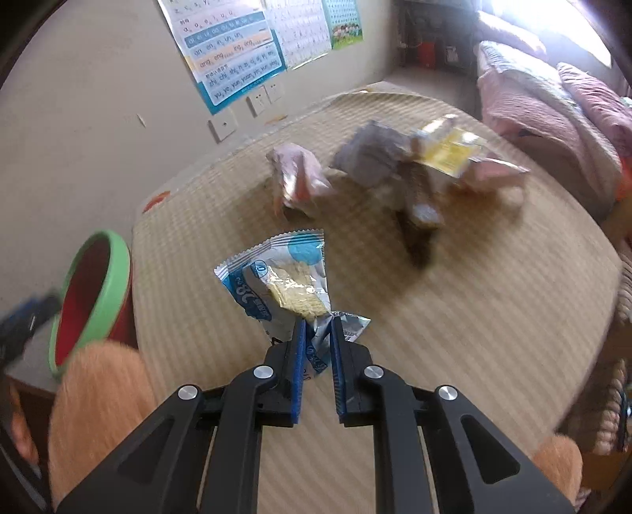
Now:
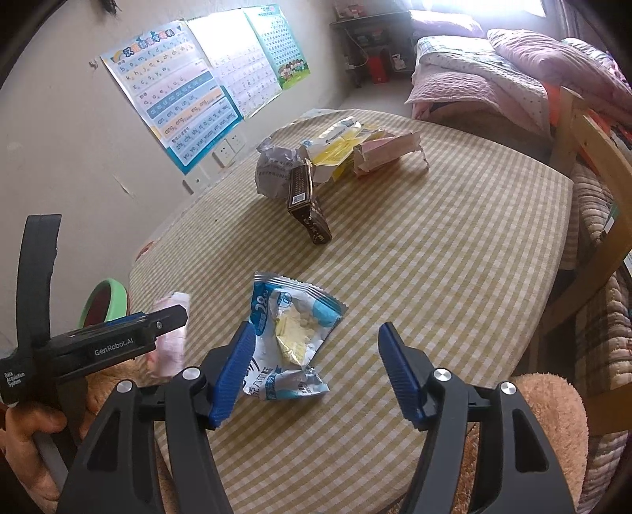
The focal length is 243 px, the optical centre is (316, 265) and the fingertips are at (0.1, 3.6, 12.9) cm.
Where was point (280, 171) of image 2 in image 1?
[386, 158]
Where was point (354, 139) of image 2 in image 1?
[460, 145]
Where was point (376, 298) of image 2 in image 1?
[478, 356]
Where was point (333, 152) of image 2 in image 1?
[441, 155]
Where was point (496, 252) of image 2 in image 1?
[570, 328]
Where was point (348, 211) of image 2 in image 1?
[449, 233]
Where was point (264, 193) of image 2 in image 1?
[350, 176]
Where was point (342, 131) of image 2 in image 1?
[448, 131]
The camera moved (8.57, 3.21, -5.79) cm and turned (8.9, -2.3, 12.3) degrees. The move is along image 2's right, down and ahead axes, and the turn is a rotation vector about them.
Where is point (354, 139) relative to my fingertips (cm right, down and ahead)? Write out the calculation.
In image 1: (460, 145)
Lens distortion: too large to triangulate
Depth by eye ≈ 26.6 cm
Right of the camera ≈ 4.6 cm
Down from the camera ≈ -15.5 cm
From the fingertips = (right, down, depth) − fingertips = (4.6, -15.5, 26.6) − (0.1, 3.6, 12.9) = (4.5, -19.1, 13.7) cm
Between the fingers? no
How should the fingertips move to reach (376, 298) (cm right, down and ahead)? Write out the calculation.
In image 1: (478, 356)
Lens distortion: too large to triangulate
Depth by eye ≈ 17.9 cm
Right of the camera = (x − centre x) × depth ÷ focal length = (376 − 316) × 17.9 ÷ 243 = 4.4 cm
Down from the camera = (y − centre y) × depth ÷ focal length = (298 − 265) × 17.9 ÷ 243 = 2.4 cm
From the fingertips = (right, down, depth) − fingertips = (4.4, 2.4, 17.9) − (0.1, 3.6, 12.9) = (4.3, -1.2, 5.0) cm
Between the fingers? no
